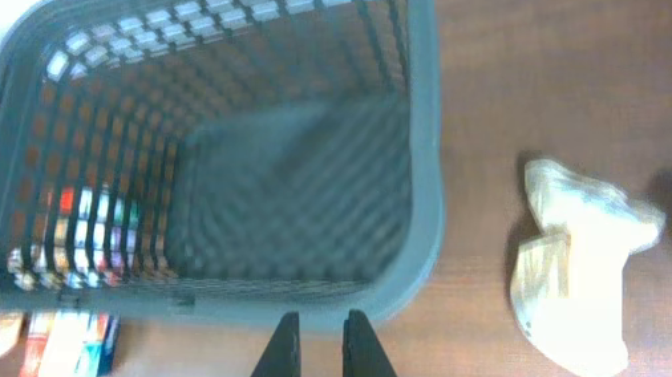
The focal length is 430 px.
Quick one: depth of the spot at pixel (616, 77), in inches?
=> Approximately 19 in
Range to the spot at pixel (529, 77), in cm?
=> Approximately 52 cm
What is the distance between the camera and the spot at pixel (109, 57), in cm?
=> Approximately 48 cm
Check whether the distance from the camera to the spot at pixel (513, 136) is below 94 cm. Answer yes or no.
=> Yes
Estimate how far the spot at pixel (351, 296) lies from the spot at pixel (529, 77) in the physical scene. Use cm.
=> Approximately 40 cm
